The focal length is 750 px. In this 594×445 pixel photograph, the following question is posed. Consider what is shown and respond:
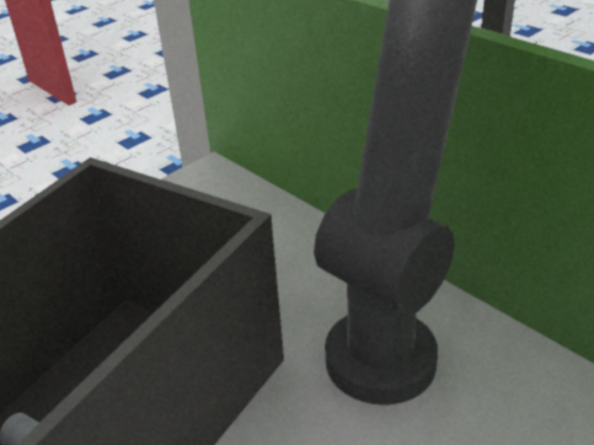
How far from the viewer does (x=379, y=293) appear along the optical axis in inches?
29.53

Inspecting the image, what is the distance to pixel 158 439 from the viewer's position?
70.4cm

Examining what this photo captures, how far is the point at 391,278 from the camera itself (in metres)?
0.73

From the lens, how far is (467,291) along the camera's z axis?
986mm

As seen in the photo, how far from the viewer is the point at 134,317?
38.38 inches

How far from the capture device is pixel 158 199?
84.3 centimetres

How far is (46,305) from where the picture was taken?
87.3 centimetres

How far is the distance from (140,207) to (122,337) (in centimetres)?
18.8

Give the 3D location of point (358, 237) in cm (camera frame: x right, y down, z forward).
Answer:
(6.1, 1.6, 75.3)

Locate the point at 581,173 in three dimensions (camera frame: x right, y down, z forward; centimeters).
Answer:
(28.6, -4.8, 78.1)

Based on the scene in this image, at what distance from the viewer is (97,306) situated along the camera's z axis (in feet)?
3.14

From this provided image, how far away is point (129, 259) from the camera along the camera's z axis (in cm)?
94.5

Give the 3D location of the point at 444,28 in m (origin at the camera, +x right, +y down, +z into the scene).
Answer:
(0.125, -0.164, 0.653)

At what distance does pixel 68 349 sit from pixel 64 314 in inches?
2.13
